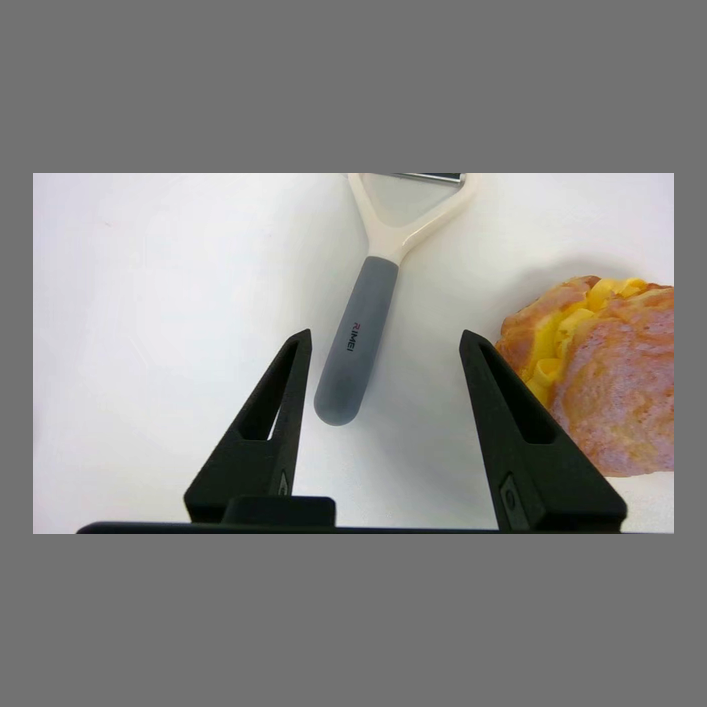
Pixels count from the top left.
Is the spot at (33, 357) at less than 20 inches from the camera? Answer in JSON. {"value": true}
